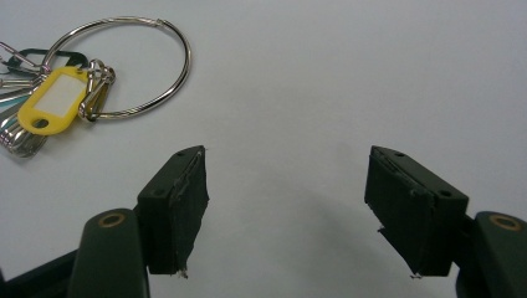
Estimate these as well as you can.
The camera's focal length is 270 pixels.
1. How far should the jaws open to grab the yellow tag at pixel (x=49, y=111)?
around 1.0 in
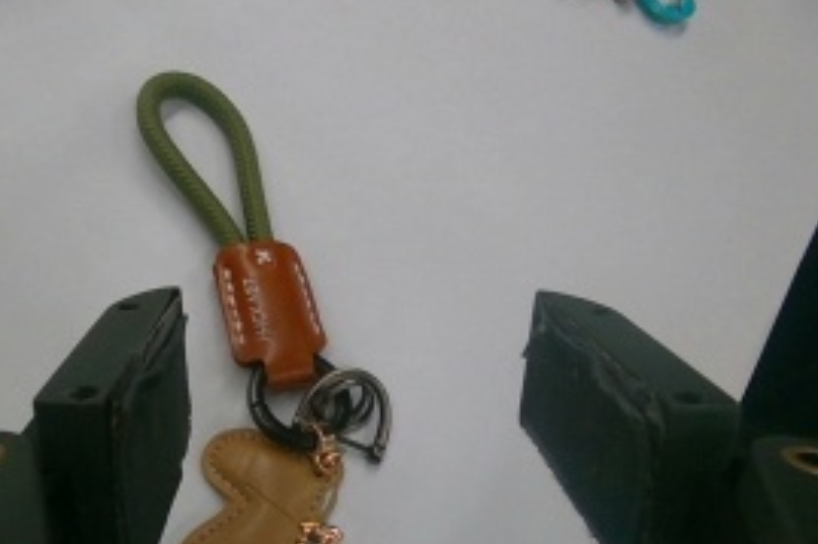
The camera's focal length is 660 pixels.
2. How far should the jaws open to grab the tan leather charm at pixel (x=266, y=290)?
around 1.0 in
